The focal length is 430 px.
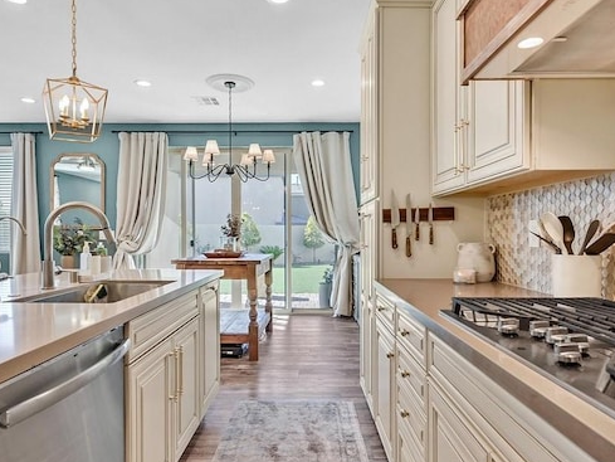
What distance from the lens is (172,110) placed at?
542 cm

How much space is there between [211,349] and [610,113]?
233 centimetres

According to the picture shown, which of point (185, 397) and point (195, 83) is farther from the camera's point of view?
point (195, 83)

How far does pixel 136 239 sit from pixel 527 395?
5.93 m

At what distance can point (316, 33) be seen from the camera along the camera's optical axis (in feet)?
11.1

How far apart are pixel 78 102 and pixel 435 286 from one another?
2329 millimetres

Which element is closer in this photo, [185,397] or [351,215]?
[185,397]

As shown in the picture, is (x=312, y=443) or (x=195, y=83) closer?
(x=312, y=443)

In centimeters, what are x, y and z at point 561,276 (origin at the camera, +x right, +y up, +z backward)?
(94, -17, -159)

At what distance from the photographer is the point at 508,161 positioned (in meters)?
1.61

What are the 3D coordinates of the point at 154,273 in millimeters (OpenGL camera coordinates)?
(-941, -263, -2640)

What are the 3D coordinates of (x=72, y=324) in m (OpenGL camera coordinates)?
(-0.66, -0.26, -1.21)

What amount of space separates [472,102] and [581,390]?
5.08ft

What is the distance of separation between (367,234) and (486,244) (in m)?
0.72

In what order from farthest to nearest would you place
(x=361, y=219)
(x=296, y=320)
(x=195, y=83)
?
(x=296, y=320) > (x=195, y=83) > (x=361, y=219)

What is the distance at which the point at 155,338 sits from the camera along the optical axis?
1.74m

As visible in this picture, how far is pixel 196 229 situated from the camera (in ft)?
20.5

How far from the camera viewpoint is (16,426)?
0.93 m

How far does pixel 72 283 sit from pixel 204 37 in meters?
2.23

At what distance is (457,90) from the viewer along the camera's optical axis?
82.7 inches

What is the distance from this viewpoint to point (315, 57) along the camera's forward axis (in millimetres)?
3832

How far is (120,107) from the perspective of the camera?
5.33m

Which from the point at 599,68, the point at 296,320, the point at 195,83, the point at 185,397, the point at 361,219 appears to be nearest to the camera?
the point at 599,68
